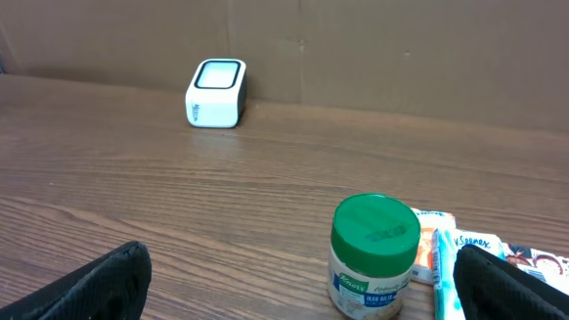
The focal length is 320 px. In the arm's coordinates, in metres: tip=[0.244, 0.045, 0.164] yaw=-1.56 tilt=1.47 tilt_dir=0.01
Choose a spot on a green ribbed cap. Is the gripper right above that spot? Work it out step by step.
Green ribbed cap: at (375, 233)
Going straight down, the gripper lands: below the image
Gap right in the image ~ 0.052 m
Gap up in the image ~ 0.099 m
Image right, in the arm's axes = (cos(yaw), sin(yaw)) = (cos(-1.56), sin(-1.56)) = (0.011, -1.000)
Image up, in the arm's axes = (-sin(yaw), cos(yaw)) = (1.000, 0.011)
Move = gap right * image right + gap up * image up = 0.052 * (0.011, -1.000) + 0.099 * (1.000, 0.011) = (0.100, -0.051) m
New position = tip + move = (0.244, 0.045) + (0.100, -0.051) = (0.344, -0.006) m
Length of the move = sqrt(0.100**2 + (-0.051)**2) = 0.112 m
Lined up (within 0.02 m)? 0.112 >= 0.02, so no
